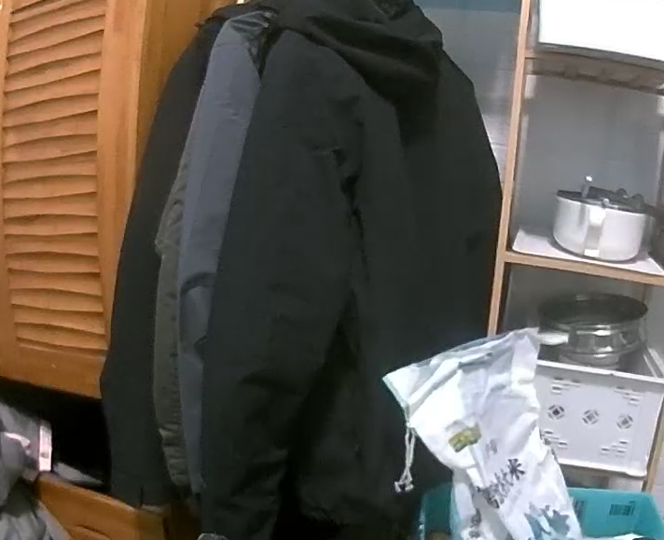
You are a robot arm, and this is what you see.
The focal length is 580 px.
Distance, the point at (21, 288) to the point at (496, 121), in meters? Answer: 0.919 meters
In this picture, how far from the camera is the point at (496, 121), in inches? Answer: 42.1 inches
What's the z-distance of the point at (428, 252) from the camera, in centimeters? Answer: 76.7 centimeters
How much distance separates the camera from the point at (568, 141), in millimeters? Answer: 1018 millimeters
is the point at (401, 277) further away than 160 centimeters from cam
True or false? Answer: false
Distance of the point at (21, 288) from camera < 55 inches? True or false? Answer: true
